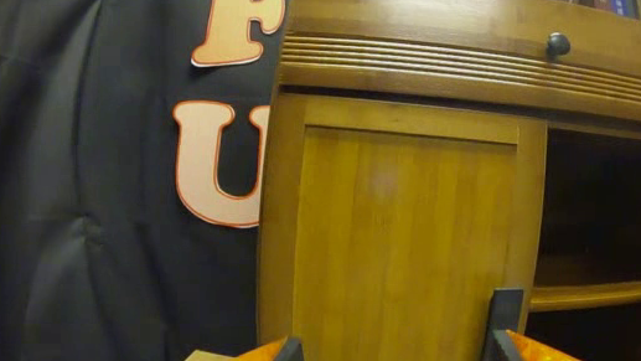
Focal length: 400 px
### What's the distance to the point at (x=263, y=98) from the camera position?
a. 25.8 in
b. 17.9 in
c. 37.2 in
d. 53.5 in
c

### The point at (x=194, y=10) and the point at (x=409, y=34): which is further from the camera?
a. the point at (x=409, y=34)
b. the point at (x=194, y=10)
b

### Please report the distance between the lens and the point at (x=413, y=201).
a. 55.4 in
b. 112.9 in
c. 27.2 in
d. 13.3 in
d

